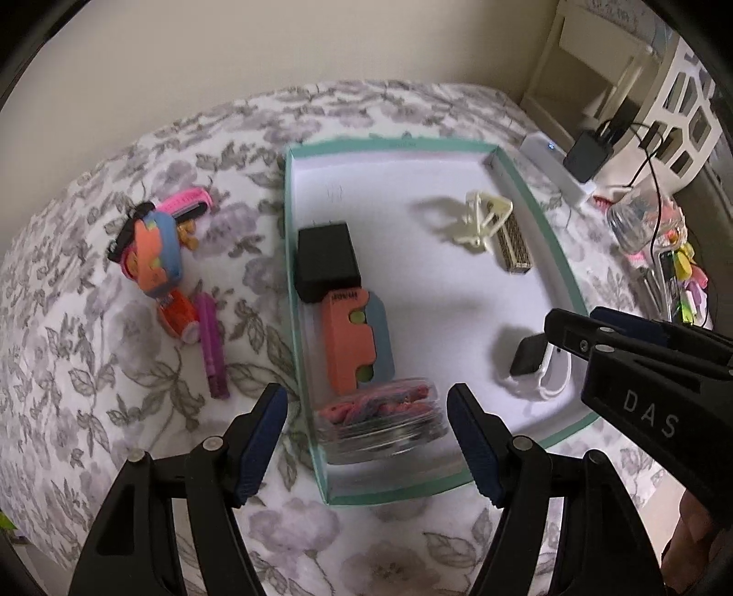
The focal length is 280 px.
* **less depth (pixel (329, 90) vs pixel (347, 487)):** pixel (347, 487)
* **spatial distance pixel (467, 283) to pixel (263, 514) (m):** 0.234
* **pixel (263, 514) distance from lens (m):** 0.151
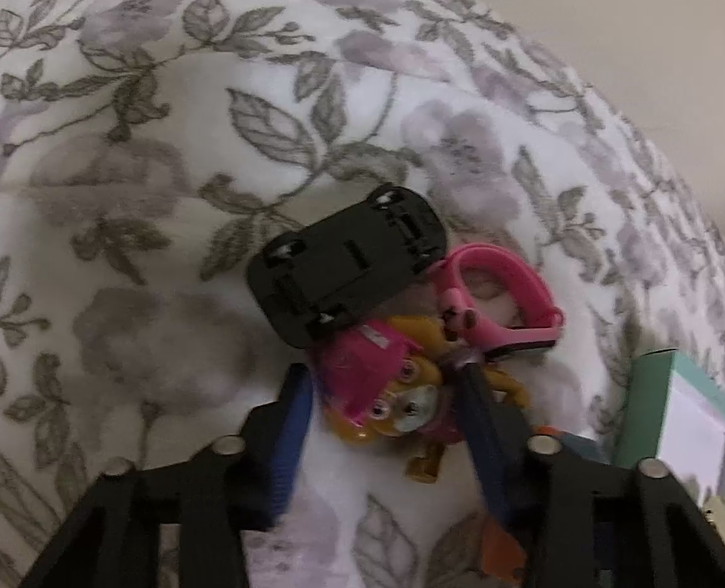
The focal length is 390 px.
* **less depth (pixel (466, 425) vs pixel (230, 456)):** pixel (230, 456)
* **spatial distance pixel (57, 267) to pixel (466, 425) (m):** 0.149
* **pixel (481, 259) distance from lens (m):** 0.159
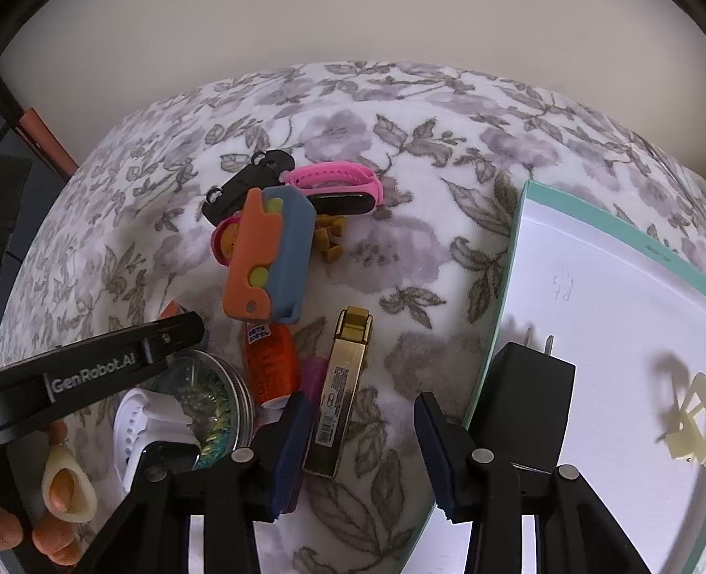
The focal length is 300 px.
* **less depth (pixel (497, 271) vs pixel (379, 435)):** pixel (379, 435)
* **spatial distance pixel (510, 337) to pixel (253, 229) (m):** 0.141
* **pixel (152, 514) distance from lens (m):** 0.041
